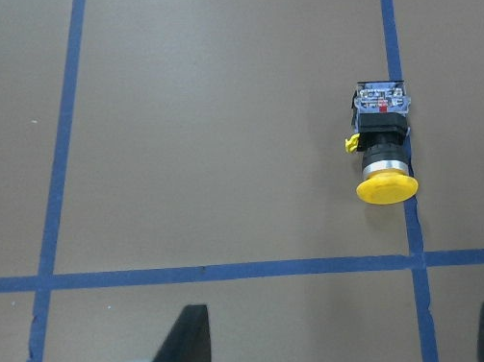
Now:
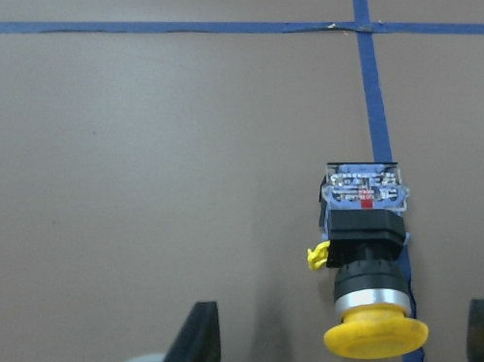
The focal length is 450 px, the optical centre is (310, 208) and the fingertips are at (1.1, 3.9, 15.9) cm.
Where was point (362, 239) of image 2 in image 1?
[379, 131]
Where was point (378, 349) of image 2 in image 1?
[388, 196]
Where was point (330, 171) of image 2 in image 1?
[359, 87]
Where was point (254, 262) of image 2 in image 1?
[310, 149]
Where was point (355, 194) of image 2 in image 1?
[375, 103]
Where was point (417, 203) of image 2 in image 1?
[417, 106]
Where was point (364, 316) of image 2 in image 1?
[380, 175]
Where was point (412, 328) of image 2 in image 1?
[408, 181]
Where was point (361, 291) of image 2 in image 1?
[378, 162]
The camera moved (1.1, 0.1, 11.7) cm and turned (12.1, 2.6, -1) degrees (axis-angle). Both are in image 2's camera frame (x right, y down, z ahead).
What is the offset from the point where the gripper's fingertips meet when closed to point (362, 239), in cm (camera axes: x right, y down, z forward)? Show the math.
In image 1: (379, 131)
Lens distortion: small
Corrected for the turn = (379, 131) rotated by (-12.1, -2.6, 1) degrees = (358, 228)
Disparity in y = 228 - 239 = -11 px
Pixels from centre = 228 - 208 = 20 px
Depth = (focal length × move down - pixels from centre × move ahead) / disparity = (450 × 0.1 - 20 × 11.7) / (-11) = (45 - 234) / (-11) = -189 / (-11) = 17.2 cm
Right of the camera = (x - centre x) × depth / focal length = (362 - 310) × 17.2 / 450 = 2.0 cm
Down from the camera = (y - centre y) × depth / focal length = (239 - 208) × 17.2 / 450 = 1.2 cm
Offset = (right, down, depth) - fingertips = (2.0, 1.2, 17.2) - (1.1, 3.9, 15.9) = (0.9, -2.7, 1.3) cm
Between the fingers? no
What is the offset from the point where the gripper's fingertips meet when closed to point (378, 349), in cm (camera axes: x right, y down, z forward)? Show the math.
In image 1: (388, 196)
Lens distortion: small
Corrected for the turn = (388, 196) rotated by (-12.1, -2.6, 1) degrees = (368, 293)
Disparity in y = 293 - 349 = -56 px
Pixels from centre = 293 - 208 = 85 px
Depth = (focal length × move down - pixels from centre × move ahead) / disparity = (450 × 0.1 - 85 × 11.7) / (-56) = (45 - 994.5) / (-56) = -949.5 / (-56) = 17.0 cm
Right of the camera = (x - centre x) × depth / focal length = (378 - 310) × 17.0 / 450 = 2.6 cm
Down from the camera = (y - centre y) × depth / focal length = (349 - 208) × 17.0 / 450 = 5.3 cm
Offset = (right, down, depth) - fingertips = (2.6, 5.3, 17.0) - (1.1, 3.9, 15.9) = (1.5, 1.4, 1.1) cm
Between the fingers? maybe
